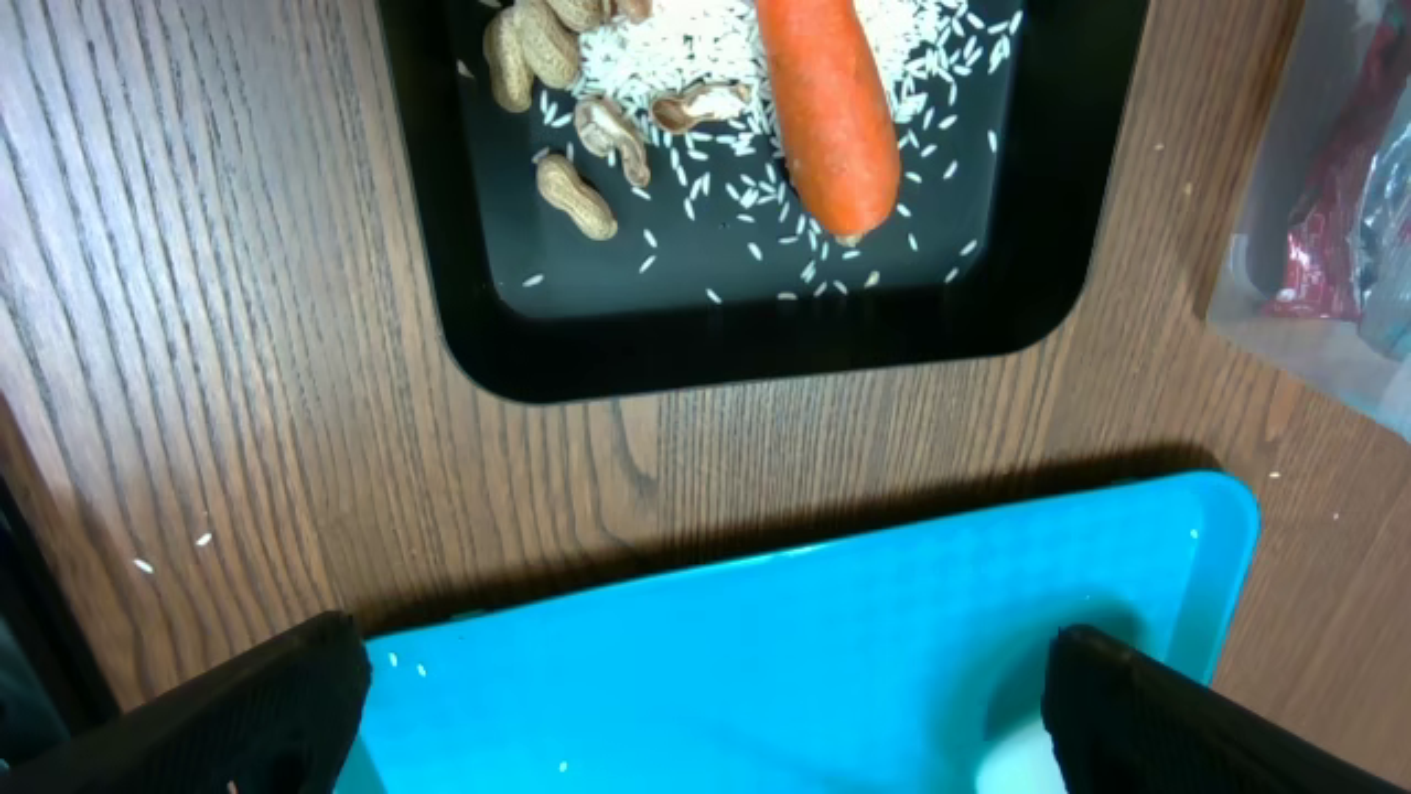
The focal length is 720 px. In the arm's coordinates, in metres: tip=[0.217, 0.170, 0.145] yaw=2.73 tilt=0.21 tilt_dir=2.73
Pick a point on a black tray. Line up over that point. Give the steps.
Black tray: at (625, 334)
Spot straight below the gripper: (606, 300)
Offset right in the image ≈ 0.004 m
Offset up in the image ≈ -0.010 m
Image right, in the arm's axes = (cos(yaw), sin(yaw)) = (cos(2.73), sin(2.73)) = (-0.916, 0.400)
Image up, in the arm's axes = (-sin(yaw), cos(yaw)) = (-0.400, -0.916)
Move = offset right × image right + offset up × image up = 0.004 × (-0.916, 0.400) + (-0.010) × (-0.400, -0.916) = (0.000, 0.011) m
Target = tip + move = (0.217, 0.170) + (0.000, 0.011) = (0.217, 0.181) m
Distance to move = √(0.000² + 0.011²) = 0.011 m
Lined up already (within 0.02 m)? 0.011 < 0.02, so yes
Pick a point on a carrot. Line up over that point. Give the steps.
Carrot: at (830, 95)
Spot straight below the gripper: (606, 300)
Offset right in the image ≈ 0.058 m
Offset up in the image ≈ 0.061 m
Image right, in the arm's axes = (cos(yaw), sin(yaw)) = (cos(2.73), sin(2.73)) = (-0.916, 0.400)
Image up, in the arm's axes = (-sin(yaw), cos(yaw)) = (-0.400, -0.916)
Move = offset right × image right + offset up × image up = 0.058 × (-0.916, 0.400) + 0.061 × (-0.400, -0.916) = (-0.078, -0.033) m
Target = tip + move = (0.217, 0.170) + (-0.078, -0.033) = (0.139, 0.137) m
Distance to move = √((-0.078)² + (-0.033)²) = 0.085 m
Lined up already (within 0.02 m)? 0.085 ≥ 0.02, so no
